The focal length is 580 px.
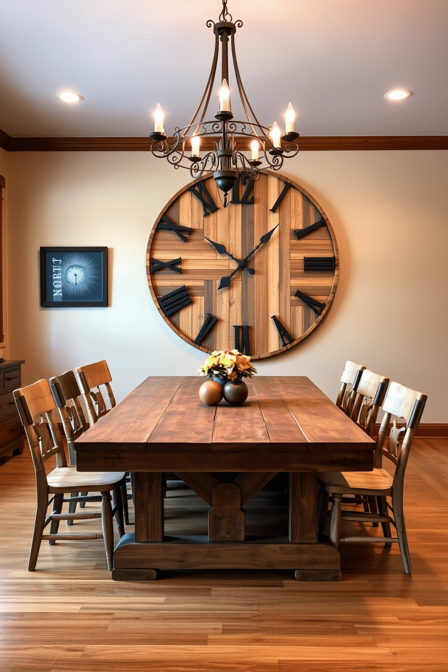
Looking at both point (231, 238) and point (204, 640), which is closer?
point (204, 640)

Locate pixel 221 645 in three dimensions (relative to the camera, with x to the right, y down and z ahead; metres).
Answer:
(-0.01, 1.04, 1.96)

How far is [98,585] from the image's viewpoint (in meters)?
2.39

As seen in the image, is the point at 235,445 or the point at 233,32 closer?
the point at 235,445

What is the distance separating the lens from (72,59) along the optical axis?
3406 millimetres

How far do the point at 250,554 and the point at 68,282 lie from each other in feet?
10.7

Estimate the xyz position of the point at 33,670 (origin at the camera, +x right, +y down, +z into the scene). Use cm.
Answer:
(-60, 105, 182)

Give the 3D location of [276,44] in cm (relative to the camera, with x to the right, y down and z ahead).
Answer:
(29, -161, 321)

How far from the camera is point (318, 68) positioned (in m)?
3.53

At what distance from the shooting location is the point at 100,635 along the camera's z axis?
2020 millimetres

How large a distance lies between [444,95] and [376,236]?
1280 mm

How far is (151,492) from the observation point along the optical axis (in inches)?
95.3

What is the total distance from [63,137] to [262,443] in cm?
377

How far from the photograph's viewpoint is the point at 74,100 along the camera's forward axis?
160 inches

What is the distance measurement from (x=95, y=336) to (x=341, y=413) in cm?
284

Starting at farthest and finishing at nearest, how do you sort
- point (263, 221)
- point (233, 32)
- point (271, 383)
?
point (263, 221) > point (271, 383) > point (233, 32)

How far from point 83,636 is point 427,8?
10.3ft

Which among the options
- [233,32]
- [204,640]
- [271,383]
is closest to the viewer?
[204,640]

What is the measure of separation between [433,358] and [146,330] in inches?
98.0

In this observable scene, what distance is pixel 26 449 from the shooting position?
492cm

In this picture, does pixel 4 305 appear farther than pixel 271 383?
Yes

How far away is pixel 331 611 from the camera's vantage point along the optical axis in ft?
7.14

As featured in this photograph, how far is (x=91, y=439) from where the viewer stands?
7.28 ft
